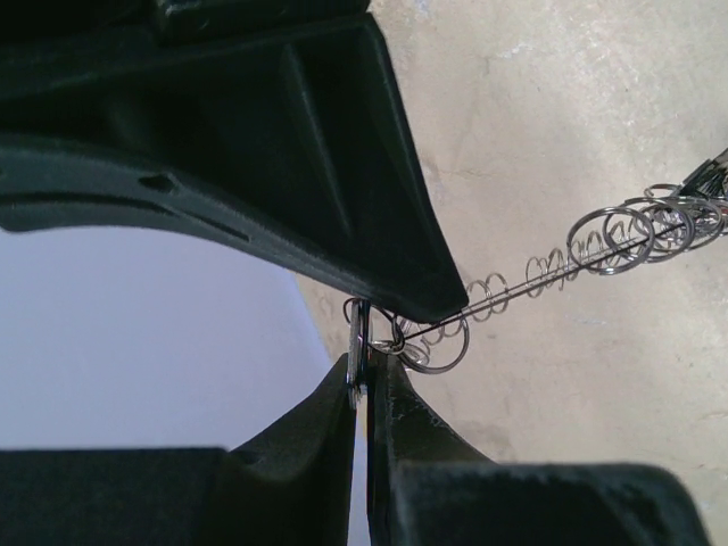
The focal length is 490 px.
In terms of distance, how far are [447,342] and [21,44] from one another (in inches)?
17.24

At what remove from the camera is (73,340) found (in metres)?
0.611

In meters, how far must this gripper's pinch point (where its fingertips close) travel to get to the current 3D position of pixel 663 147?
0.241

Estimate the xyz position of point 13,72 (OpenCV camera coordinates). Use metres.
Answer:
(-0.066, -0.038, 0.097)

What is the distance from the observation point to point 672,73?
26.3 centimetres

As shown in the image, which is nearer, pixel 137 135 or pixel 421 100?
pixel 137 135

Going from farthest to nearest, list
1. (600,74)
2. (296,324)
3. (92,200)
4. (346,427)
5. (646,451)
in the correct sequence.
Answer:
1. (296,324)
2. (646,451)
3. (600,74)
4. (92,200)
5. (346,427)

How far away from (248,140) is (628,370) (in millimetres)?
325

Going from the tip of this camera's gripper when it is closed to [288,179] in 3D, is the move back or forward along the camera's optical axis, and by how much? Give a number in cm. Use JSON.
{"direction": "back", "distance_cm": 2.6}

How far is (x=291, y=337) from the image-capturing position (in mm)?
748

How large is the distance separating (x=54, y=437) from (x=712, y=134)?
26.95 inches

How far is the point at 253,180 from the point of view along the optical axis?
12.0 centimetres

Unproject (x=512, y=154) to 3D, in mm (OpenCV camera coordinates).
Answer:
(113, -90, 364)

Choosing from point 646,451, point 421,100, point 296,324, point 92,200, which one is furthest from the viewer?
point 296,324

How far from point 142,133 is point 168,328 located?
0.609m

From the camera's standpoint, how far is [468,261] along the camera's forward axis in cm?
43.6

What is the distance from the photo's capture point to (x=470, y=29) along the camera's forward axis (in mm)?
362

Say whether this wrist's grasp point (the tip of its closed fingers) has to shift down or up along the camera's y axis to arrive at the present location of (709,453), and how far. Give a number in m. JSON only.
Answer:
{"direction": "down", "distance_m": 0.095}

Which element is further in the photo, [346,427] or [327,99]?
[327,99]

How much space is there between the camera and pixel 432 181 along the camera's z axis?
442mm

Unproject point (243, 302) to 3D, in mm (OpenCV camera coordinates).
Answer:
(-174, 42, 727)

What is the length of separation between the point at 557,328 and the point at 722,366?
11.6cm

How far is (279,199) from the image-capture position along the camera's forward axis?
12.1 cm

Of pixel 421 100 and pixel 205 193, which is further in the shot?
pixel 421 100

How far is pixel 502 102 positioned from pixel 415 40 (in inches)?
4.07

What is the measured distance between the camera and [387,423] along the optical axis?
9.0 cm

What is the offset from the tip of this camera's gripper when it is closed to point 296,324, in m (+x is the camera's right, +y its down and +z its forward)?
(-0.105, 0.053, 0.608)
